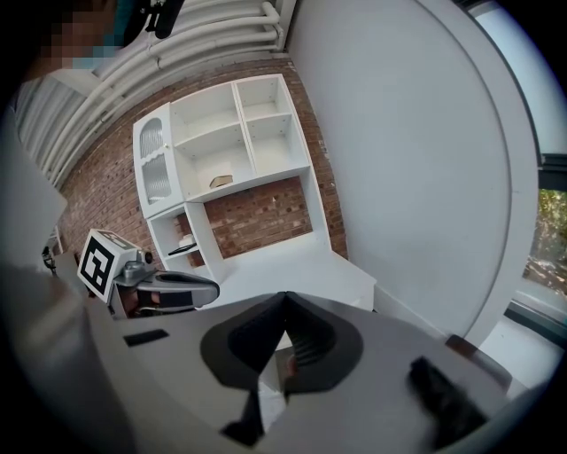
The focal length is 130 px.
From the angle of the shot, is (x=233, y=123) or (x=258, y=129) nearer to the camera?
(x=233, y=123)

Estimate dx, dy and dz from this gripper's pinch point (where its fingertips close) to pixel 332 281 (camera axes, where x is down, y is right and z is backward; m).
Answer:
(0.187, 0.205, -0.416)

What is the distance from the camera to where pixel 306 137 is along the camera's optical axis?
1002 mm

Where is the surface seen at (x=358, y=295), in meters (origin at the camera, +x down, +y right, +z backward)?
(0.262, 0.268, -0.425)

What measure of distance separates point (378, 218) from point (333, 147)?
646 millimetres

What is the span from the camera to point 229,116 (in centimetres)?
79.6

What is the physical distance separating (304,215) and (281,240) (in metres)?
0.281

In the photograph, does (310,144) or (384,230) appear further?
(310,144)

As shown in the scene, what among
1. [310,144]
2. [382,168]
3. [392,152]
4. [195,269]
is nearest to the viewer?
[392,152]

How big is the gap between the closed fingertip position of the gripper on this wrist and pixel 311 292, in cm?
46.2

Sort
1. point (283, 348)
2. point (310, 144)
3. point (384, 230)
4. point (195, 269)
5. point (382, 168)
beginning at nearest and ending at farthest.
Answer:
point (283, 348) < point (382, 168) < point (384, 230) < point (195, 269) < point (310, 144)

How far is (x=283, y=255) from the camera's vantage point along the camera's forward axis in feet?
3.031

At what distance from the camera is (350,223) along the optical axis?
3.465 feet

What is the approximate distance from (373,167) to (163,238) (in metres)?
1.347

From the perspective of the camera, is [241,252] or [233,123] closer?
[233,123]

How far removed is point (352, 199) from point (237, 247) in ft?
3.147

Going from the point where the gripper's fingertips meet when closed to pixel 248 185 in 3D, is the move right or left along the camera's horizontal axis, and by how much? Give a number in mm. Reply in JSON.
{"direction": "left", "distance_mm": 224}

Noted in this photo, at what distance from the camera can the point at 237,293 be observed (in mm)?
610

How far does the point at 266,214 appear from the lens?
102.6 centimetres

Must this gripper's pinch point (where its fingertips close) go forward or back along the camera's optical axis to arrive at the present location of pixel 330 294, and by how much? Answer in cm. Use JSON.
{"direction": "forward", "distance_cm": 34.4}

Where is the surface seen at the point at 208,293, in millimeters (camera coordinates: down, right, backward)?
(93, -105, -156)

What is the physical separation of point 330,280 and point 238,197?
83.2 centimetres

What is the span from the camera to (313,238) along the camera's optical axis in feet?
3.304

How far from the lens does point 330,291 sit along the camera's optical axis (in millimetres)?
470

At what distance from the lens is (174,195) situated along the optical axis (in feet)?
1.918

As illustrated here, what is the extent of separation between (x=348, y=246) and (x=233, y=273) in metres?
1.002

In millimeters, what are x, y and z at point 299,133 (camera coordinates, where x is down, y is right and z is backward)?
(-514, 80, -669)
